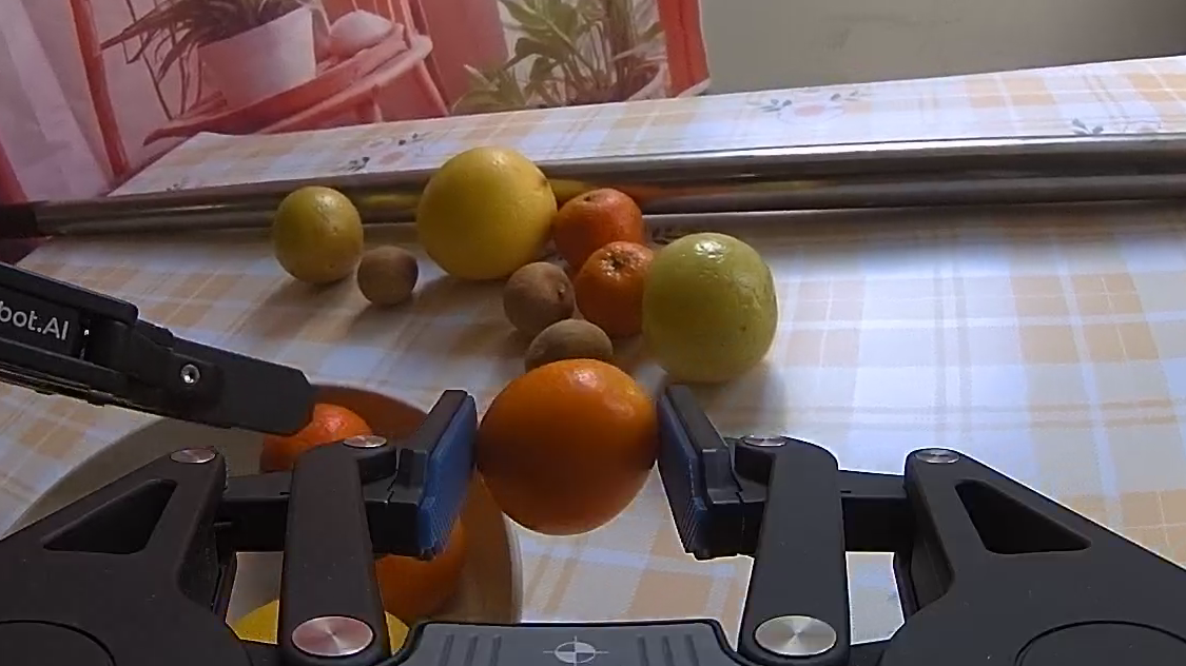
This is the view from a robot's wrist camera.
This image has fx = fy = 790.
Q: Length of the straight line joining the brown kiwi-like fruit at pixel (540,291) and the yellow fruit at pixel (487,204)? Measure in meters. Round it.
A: Just about 0.05 meters.
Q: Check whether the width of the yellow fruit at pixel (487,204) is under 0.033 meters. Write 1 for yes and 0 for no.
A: 0
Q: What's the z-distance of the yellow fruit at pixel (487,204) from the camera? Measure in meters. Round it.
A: Its depth is about 0.32 meters.
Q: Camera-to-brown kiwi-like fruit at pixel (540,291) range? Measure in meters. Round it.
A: About 0.29 meters from the camera.
